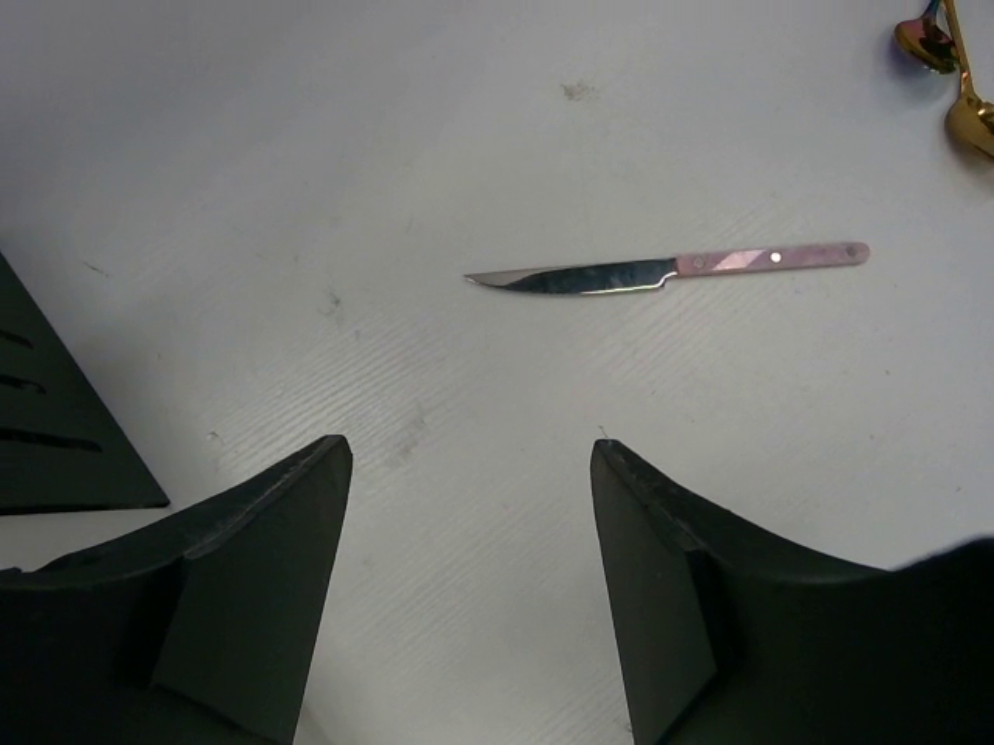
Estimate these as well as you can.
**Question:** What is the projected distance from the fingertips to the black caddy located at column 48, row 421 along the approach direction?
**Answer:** Approx. 6.7 cm.

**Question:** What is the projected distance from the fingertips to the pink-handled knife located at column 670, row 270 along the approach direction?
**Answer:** Approx. 18.8 cm.

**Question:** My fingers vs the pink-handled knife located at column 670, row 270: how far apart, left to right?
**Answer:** Maybe 10.7 cm right.

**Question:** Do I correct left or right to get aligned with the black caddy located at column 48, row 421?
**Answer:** left

